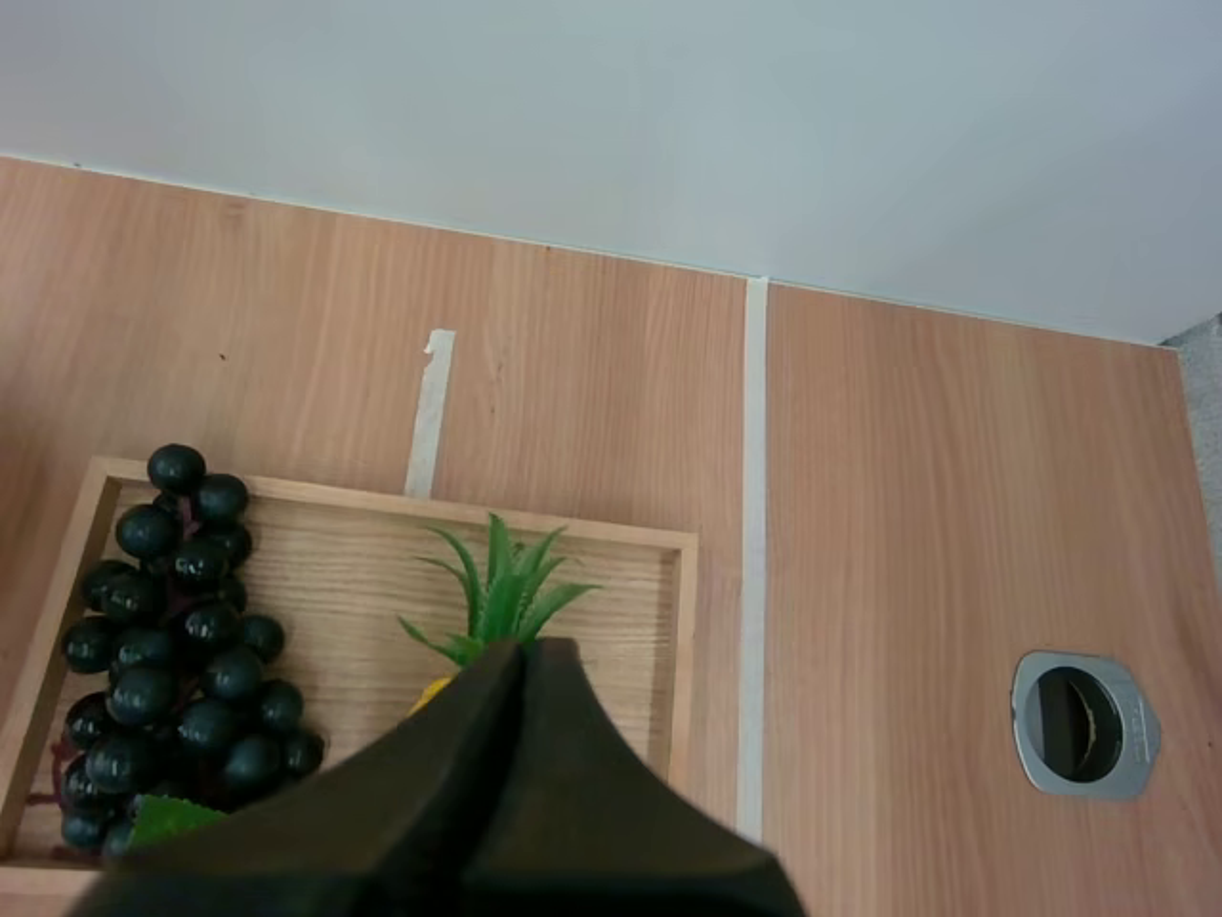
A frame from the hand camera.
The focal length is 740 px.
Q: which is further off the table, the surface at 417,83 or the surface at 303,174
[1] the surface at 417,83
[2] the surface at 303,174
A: [1] the surface at 417,83
